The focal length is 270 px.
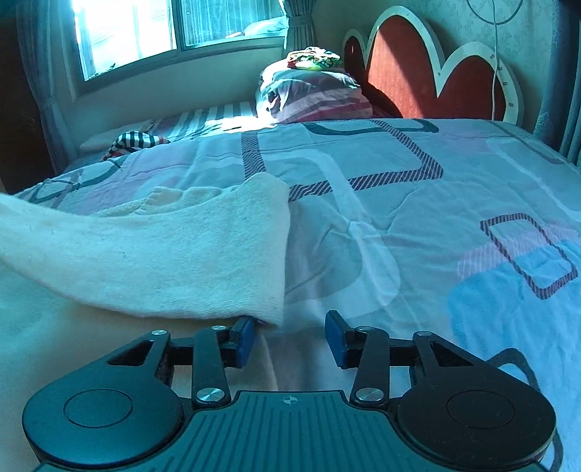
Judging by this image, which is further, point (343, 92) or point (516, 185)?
point (343, 92)

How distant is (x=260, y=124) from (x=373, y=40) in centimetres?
81.0

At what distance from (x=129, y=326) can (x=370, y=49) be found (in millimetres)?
1649

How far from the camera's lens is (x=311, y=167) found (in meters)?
0.306

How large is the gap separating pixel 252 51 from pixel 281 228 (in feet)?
6.165

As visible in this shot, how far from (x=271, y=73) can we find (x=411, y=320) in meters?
1.553

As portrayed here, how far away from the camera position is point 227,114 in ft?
4.648

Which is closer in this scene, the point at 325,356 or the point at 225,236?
the point at 325,356

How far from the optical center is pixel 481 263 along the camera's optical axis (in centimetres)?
18.5

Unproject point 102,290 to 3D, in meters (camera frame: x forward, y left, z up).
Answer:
(0.140, 0.119, -0.025)

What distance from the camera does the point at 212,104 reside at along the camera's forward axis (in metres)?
1.642

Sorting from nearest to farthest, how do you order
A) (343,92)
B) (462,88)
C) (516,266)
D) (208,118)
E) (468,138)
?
(516,266)
(468,138)
(462,88)
(343,92)
(208,118)

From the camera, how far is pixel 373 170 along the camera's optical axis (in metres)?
0.295

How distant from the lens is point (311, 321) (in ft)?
0.545

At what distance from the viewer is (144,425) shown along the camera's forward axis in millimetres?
41

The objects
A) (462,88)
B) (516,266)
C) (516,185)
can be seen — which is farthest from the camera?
(462,88)

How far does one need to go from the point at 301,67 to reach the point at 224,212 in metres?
1.310

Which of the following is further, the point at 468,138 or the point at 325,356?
the point at 468,138

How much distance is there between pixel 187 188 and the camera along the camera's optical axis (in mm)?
289

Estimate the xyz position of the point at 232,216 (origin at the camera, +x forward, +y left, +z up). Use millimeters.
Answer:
(194, 42, 25)

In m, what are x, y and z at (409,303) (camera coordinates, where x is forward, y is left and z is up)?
(0.168, -0.081, -0.036)

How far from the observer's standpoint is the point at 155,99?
1.516m

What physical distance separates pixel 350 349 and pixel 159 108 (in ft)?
6.661
